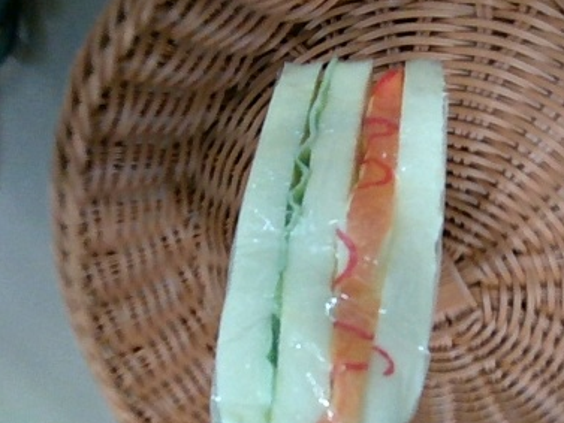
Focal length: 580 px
Locate a sandwich and estimate the distance from the camera (mm). If it isn't there, say null.
335,337, 132 mm

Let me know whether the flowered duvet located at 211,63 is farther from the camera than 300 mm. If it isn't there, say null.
null

